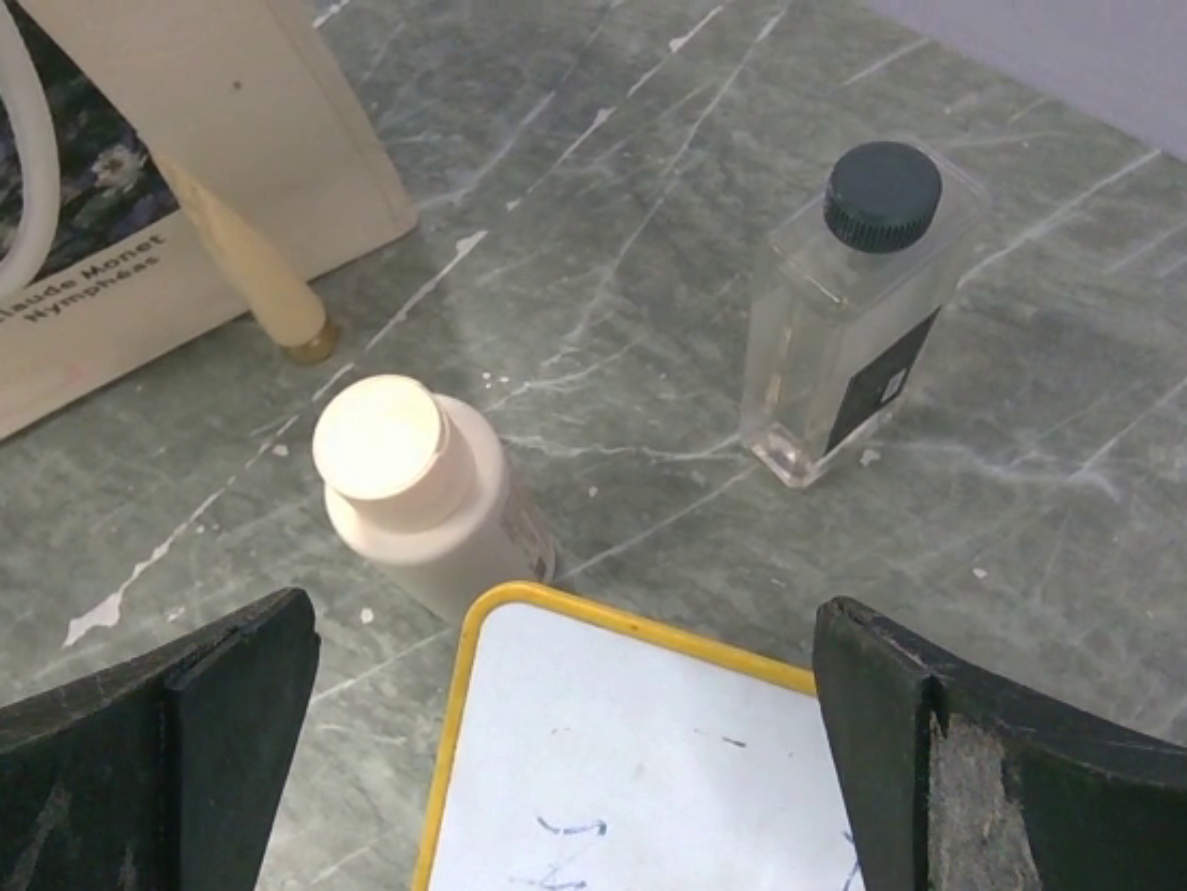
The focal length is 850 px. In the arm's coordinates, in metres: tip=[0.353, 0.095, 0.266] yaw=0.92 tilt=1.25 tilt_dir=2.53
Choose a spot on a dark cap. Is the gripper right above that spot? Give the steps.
Dark cap: pixel (883, 193)
Where the gripper would land: (638, 704)
Offset right in the picture: about 0.084 m
Offset up in the picture: about 0.152 m
Picture right, in the arm's axes = (cos(yaw), sin(yaw)) = (cos(0.92), sin(0.92)) = (0.606, 0.796)
Picture up, in the arm's axes = (-sin(yaw), cos(yaw)) = (-0.796, 0.606)
Move = offset right * picture right + offset up * picture up = 0.084 * (0.606, 0.796) + 0.152 * (-0.796, 0.606) = (-0.070, 0.159) m
Goal = tip + move = (0.353, 0.095) + (-0.070, 0.159) = (0.283, 0.254) m
Distance to move = sqrt((-0.070)^2 + 0.159^2) = 0.174 m
Lined up (within 0.02 m)? 0.174 >= 0.02, so no
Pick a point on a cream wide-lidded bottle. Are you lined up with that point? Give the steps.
Cream wide-lidded bottle: pixel (425, 497)
Where the gripper would land: (638, 704)
Offset right in the picture: about -0.071 m
Offset up in the picture: about 0.068 m
Picture right, in the arm's axes = (cos(yaw), sin(yaw)) = (cos(0.92), sin(0.92)) = (0.606, 0.796)
Picture up, in the arm's axes = (-sin(yaw), cos(yaw)) = (-0.796, 0.606)
Move = offset right * picture right + offset up * picture up = -0.071 * (0.606, 0.796) + 0.068 * (-0.796, 0.606) = (-0.097, -0.015) m
Goal = tip + move = (0.353, 0.095) + (-0.097, -0.015) = (0.256, 0.080) m
Distance to move = sqrt((-0.097)^2 + (-0.015)^2) = 0.098 m
Lined up (within 0.02 m)? 0.098 >= 0.02, so no
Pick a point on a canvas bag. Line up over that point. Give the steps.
Canvas bag: pixel (230, 84)
Where the gripper would land: (638, 704)
Offset right in the picture: about -0.192 m
Offset up in the picture: about 0.295 m
Picture right, in the arm's axes = (cos(yaw), sin(yaw)) = (cos(0.92), sin(0.92)) = (0.606, 0.796)
Picture up, in the arm's axes = (-sin(yaw), cos(yaw)) = (-0.796, 0.606)
Move = offset right * picture right + offset up * picture up = -0.192 * (0.606, 0.796) + 0.295 * (-0.796, 0.606) = (-0.351, 0.026) m
Goal = tip + move = (0.353, 0.095) + (-0.351, 0.026) = (0.002, 0.121) m
Distance to move = sqrt((-0.351)^2 + 0.026^2) = 0.352 m
Lined up before the move (within 0.02 m)? 0.352 >= 0.02, so no
